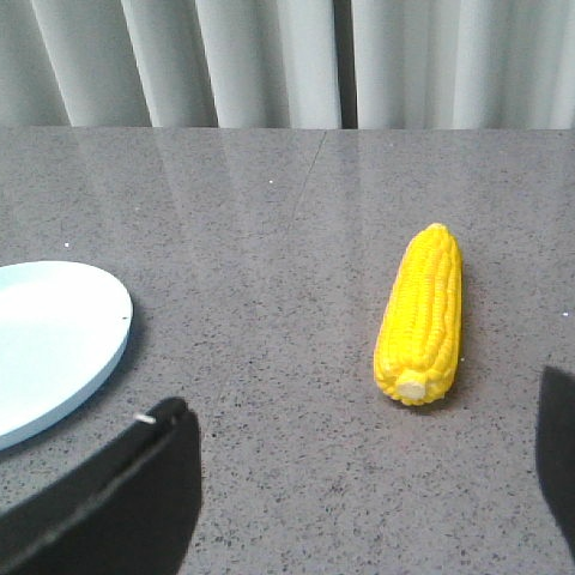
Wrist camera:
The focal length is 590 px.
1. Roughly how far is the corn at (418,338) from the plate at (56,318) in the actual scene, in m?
0.277 meters
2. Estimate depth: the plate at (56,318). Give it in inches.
17.4 inches
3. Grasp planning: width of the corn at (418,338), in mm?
48 millimeters
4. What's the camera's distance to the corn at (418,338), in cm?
34.8 centimeters
